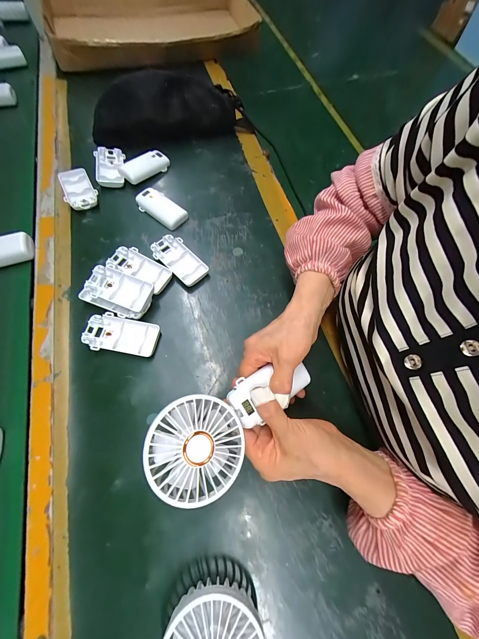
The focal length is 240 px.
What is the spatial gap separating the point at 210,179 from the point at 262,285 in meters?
0.26

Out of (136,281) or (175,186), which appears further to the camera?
(175,186)

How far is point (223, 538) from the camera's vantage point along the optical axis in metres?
0.26

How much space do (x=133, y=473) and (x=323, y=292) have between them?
29.4cm

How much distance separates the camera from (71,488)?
0.26m

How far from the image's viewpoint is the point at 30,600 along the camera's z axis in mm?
229

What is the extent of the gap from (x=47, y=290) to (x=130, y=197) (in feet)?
0.71

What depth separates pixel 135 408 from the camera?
301 millimetres

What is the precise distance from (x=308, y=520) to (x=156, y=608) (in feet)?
0.55

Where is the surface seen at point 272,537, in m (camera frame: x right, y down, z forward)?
(0.035, 0.231, 0.258)

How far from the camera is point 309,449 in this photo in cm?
20.9

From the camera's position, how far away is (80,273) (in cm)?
37.4

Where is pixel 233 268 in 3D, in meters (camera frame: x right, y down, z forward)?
(-0.009, -0.082, 0.389)

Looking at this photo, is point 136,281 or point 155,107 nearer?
point 136,281

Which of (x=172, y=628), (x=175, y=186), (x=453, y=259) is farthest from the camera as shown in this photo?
(x=175, y=186)

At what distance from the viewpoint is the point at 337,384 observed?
323mm

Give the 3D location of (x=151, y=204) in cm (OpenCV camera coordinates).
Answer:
(-15.4, -20.2, 42.6)

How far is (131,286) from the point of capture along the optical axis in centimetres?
34.0

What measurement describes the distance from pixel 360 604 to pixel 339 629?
29 millimetres

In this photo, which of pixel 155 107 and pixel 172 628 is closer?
pixel 172 628

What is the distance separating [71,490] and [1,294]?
1.019 ft

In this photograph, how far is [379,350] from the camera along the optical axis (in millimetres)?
218

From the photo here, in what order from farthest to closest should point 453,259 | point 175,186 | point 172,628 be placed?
1. point 175,186
2. point 172,628
3. point 453,259
